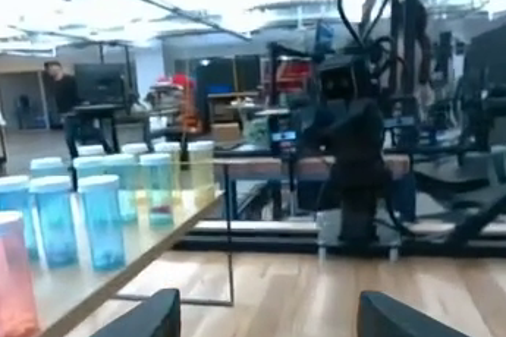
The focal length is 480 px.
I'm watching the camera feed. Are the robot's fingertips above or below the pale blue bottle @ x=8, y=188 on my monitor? Below.
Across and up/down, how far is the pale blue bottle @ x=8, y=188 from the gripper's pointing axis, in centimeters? Left 16.7 cm and down 2.8 cm.
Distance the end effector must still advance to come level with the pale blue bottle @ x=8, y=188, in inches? 8.6 in.
